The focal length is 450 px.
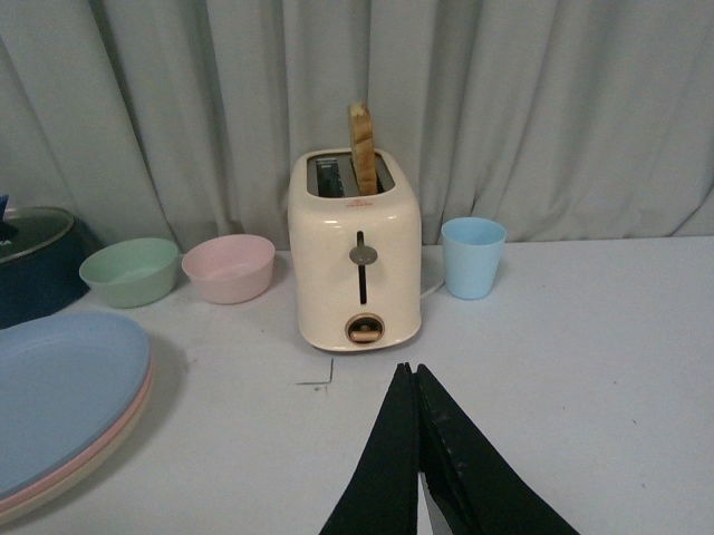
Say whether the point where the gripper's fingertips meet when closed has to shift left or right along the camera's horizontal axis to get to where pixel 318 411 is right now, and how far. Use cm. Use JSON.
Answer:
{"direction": "left", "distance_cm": 4.4}

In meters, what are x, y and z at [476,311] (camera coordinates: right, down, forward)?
(0.143, 0.046, 0.533)

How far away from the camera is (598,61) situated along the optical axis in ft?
1.726

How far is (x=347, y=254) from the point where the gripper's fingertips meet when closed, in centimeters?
30.7

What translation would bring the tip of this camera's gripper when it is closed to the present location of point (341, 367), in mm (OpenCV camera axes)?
(-24, 75, 357)

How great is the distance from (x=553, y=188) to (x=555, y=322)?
0.688 ft

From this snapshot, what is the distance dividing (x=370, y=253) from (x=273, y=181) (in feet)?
0.871

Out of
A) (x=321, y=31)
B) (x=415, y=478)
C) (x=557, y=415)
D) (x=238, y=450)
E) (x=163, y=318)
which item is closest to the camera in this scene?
(x=415, y=478)

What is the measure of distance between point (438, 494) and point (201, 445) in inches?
14.22

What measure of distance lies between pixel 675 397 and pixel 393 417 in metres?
0.458

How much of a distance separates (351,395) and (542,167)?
1.312 feet

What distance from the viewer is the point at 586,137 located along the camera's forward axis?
0.574m

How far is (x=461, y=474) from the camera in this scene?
6.6cm

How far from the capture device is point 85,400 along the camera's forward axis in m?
0.418

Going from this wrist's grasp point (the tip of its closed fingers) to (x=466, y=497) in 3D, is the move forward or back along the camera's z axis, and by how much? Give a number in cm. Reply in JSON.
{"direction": "back", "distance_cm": 3.8}

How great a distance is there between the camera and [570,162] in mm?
599

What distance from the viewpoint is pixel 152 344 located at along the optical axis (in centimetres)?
50.3

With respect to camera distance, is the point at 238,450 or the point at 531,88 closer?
the point at 238,450

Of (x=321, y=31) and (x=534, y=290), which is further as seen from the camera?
(x=534, y=290)

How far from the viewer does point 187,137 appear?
21.71 inches

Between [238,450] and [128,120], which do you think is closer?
[238,450]

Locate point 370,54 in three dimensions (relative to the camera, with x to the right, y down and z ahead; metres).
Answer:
(0.015, -0.249, 0.503)

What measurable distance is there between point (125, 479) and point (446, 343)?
0.326 meters

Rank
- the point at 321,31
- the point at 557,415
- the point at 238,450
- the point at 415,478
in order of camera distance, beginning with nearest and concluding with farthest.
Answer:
the point at 415,478, the point at 238,450, the point at 557,415, the point at 321,31

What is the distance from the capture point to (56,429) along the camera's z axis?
1.286 ft

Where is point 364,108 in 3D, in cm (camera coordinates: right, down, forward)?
(0.7, -17.3, 46.6)

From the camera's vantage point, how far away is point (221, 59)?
0.495 m
